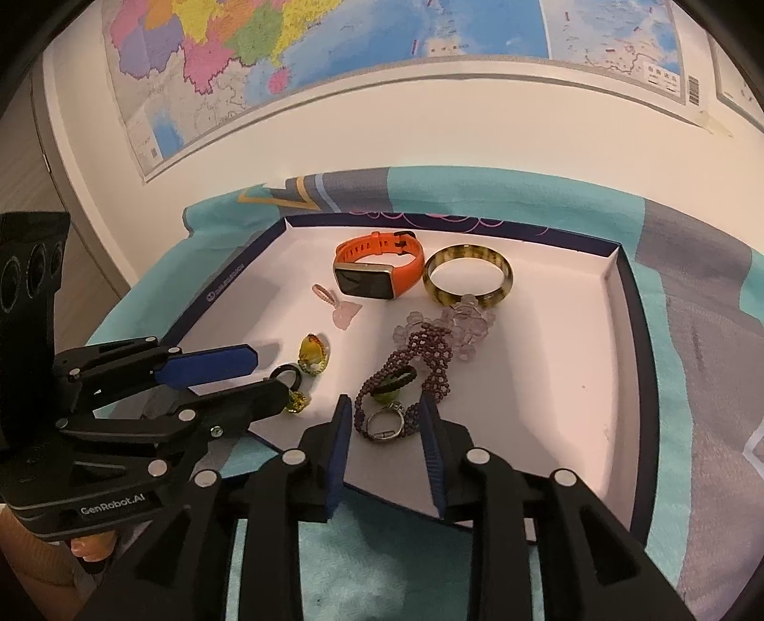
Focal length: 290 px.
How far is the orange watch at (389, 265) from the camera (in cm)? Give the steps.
Real span: about 6.1 cm
Edges: (334, 265), (424, 265)
Apparent span = 424 - 334 = 90 px
Depth = focal length * real span / apparent span = 290 * 6.1 / 90 = 19.7 cm
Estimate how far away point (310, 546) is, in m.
0.10
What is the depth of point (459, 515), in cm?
6.6
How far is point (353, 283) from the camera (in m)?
0.20
